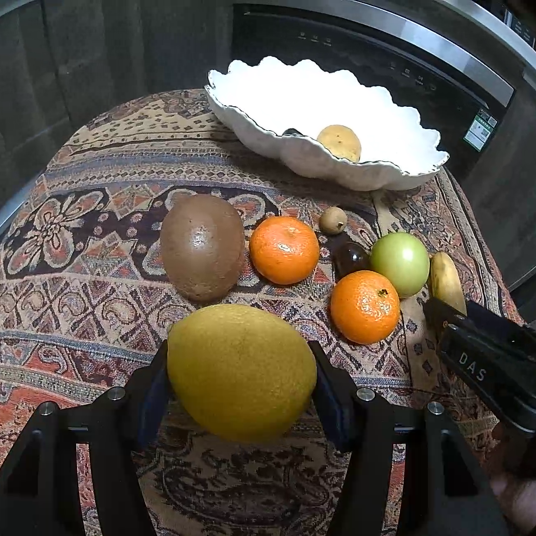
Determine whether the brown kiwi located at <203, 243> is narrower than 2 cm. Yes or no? no
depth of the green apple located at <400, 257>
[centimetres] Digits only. 14.5
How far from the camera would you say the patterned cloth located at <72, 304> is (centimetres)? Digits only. 15.4
